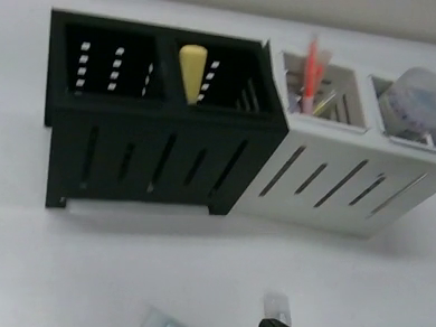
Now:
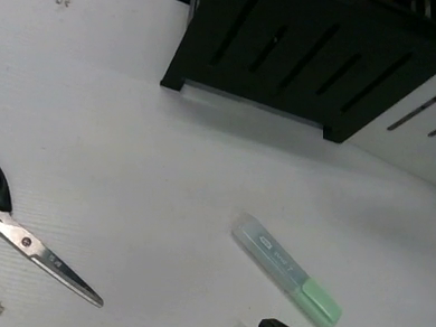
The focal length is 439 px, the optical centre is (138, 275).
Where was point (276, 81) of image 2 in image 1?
[145, 183]
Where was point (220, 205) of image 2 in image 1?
[125, 304]
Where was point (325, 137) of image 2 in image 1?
[211, 213]
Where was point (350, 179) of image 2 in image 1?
[242, 245]
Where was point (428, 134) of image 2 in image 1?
[295, 193]
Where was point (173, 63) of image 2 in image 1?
[49, 189]
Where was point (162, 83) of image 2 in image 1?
[47, 206]
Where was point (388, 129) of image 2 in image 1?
[260, 195]
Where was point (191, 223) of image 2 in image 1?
out of view
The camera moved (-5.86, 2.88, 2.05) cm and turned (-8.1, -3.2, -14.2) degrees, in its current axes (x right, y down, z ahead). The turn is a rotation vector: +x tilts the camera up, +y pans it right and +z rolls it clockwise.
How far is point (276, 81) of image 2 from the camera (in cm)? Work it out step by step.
Match in image 1: (145, 183)
Lens distortion: small
With the camera's turn undone = (145, 183) rotated by (8.1, 3.2, 14.2) degrees = (201, 124)
Shift in x = 201 − 276 = -75 px
Pixels from centre = 201 − 138 = 63 px
Depth = (focal length × move right − pixels from centre × move ahead) / shift = (439 × (-5.86) − 63 × 2.05) / (-75) = (-2572.54 − 129.15) / (-75) = -2701.69 / (-75) = 36.0 cm
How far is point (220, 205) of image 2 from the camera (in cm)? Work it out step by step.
Match in image 1: (125, 304)
Lens distortion: small
With the camera's turn undone = (125, 304) rotated by (8.1, 3.2, 14.2) degrees = (150, 241)
Shift in x = 150 − 220 = -70 px
Pixels from centre = 150 − 138 = 12 px
Depth = (focal length × move right − pixels from centre × move ahead) / shift = (439 × (-5.86) − 12 × 2.05) / (-70) = (-2572.54 − 24.6) / (-70) = -2597.14 / (-70) = 37.1 cm
